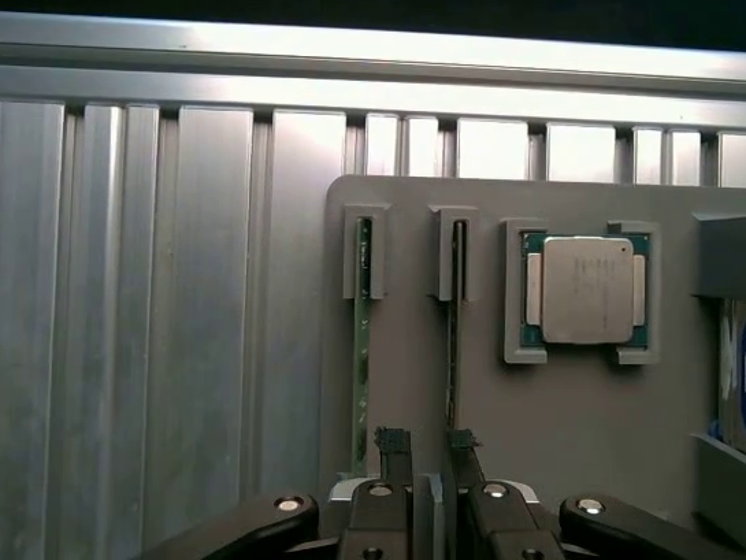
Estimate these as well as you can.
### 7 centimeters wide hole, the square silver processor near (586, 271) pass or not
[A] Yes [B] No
[A] Yes

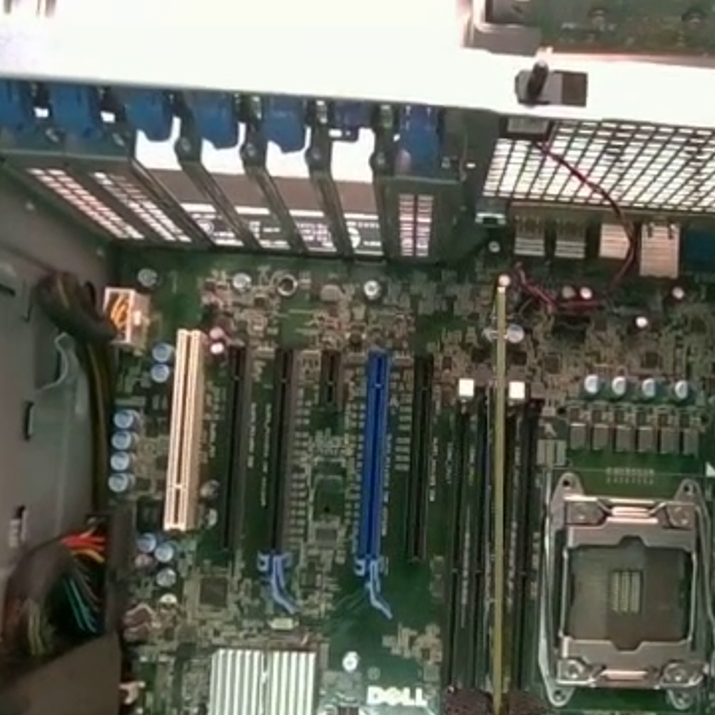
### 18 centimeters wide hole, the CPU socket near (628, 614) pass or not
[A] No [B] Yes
[B] Yes

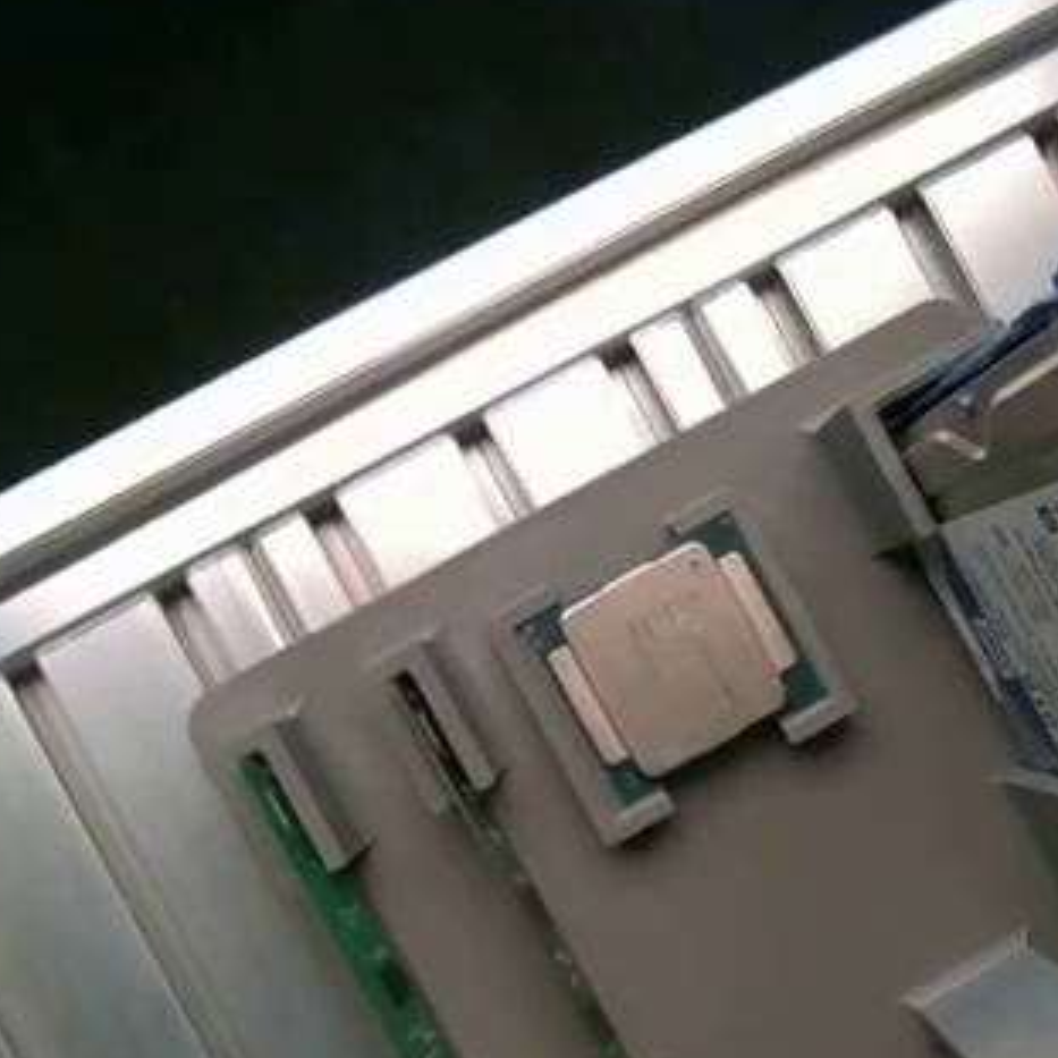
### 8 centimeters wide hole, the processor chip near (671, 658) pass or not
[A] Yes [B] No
[A] Yes

